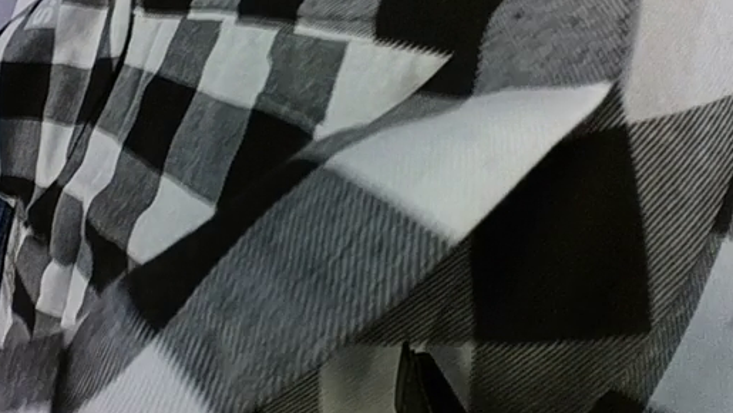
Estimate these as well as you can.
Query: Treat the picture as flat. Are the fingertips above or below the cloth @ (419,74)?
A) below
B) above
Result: A) below
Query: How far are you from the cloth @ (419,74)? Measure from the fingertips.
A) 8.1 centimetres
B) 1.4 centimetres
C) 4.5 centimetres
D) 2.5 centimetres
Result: A) 8.1 centimetres
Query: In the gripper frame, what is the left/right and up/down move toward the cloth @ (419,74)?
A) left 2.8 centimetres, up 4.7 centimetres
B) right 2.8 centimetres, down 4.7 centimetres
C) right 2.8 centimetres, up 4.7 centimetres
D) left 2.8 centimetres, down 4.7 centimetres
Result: C) right 2.8 centimetres, up 4.7 centimetres
